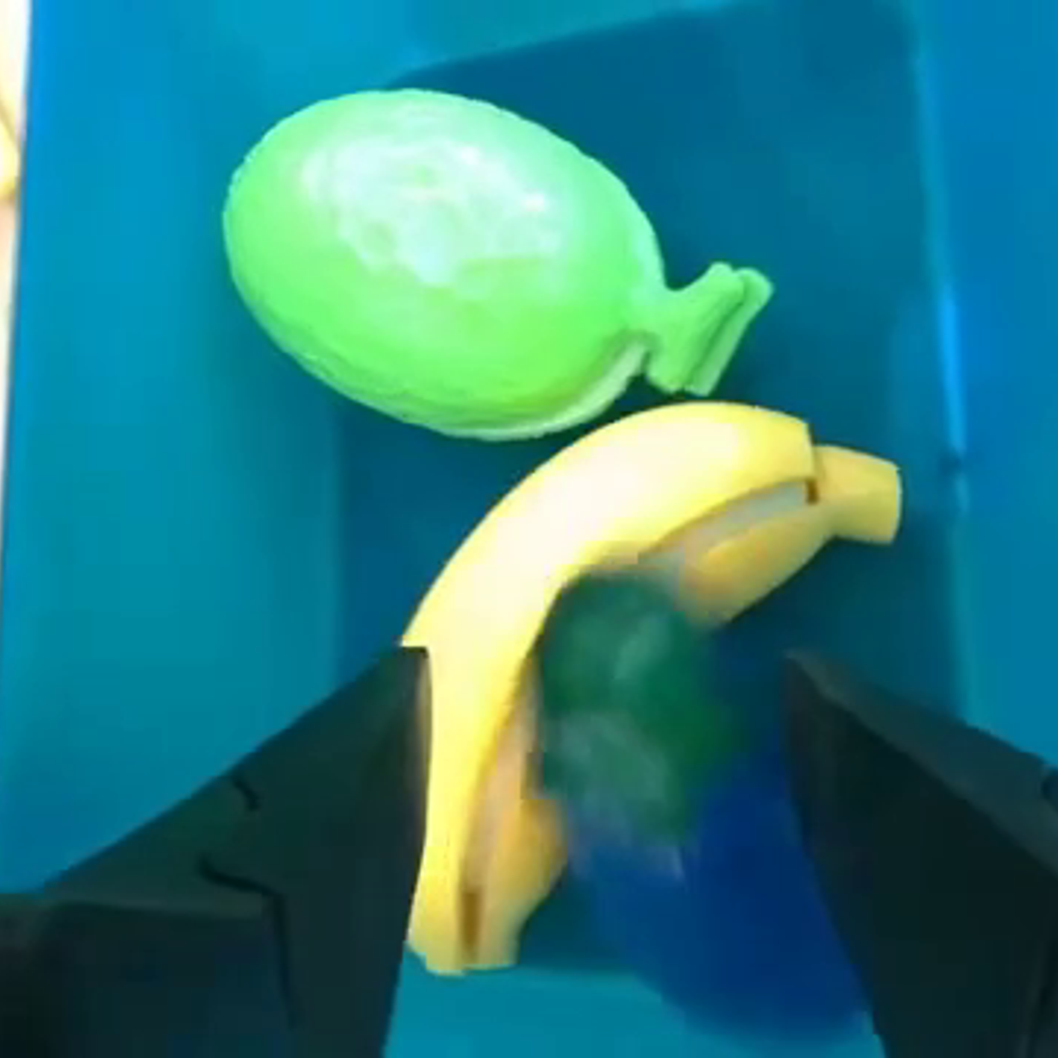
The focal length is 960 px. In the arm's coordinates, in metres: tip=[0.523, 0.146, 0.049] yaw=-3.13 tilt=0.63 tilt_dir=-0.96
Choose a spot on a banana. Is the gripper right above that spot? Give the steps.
Banana: pixel (480, 624)
Where the gripper would land: (635, 688)
Error right in the picture ≈ -0.017 m
Error up in the picture ≈ 0.007 m
Picture right, in the arm's axes = (cos(yaw), sin(yaw)) = (cos(-3.13), sin(-3.13)) = (-1.000, -0.012)
Picture up, in the arm's axes = (-sin(yaw), cos(yaw)) = (0.012, -1.000)
Move = error right × picture right + error up × picture up = -0.017 × (-1.000, -0.012) + 0.007 × (0.012, -1.000) = (0.017, -0.007) m
Target = tip + move = (0.523, 0.146) + (0.017, -0.007) = (0.540, 0.139) m
Distance to move = √(0.017² + (-0.007)²) = 0.018 m
Lined up (within 0.02 m)? 0.018 < 0.02, so yes
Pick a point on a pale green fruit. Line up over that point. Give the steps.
Pale green fruit: pixel (442, 268)
Where the gripper would land: (635, 688)
Error right in the picture ≈ -0.026 m
Error up in the picture ≈ 0.055 m
Picture right, in the arm's axes = (cos(yaw), sin(yaw)) = (cos(-3.13), sin(-3.13)) = (-1.000, -0.012)
Picture up, in the arm's axes = (-sin(yaw), cos(yaw)) = (0.012, -1.000)
Move = error right × picture right + error up × picture up = -0.026 × (-1.000, -0.012) + 0.055 × (0.012, -1.000) = (0.027, -0.055) m
Target = tip + move = (0.523, 0.146) + (0.027, -0.055) = (0.550, 0.091) m
Distance to move = √(0.027² + (-0.055)²) = 0.061 m
Lined up already (within 0.02 m)? 0.061 ≥ 0.02, so no
